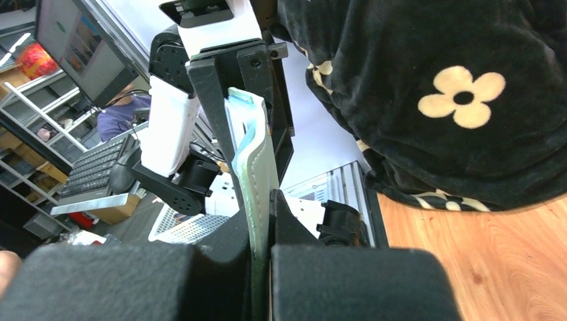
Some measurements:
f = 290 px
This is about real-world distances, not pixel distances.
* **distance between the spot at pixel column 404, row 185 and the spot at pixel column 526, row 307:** 250 millimeters
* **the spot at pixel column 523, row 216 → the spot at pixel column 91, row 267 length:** 589 millimeters
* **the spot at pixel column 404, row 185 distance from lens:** 563 millimeters
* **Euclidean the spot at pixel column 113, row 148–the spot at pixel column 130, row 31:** 258 millimeters
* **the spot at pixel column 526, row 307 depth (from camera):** 370 millimeters
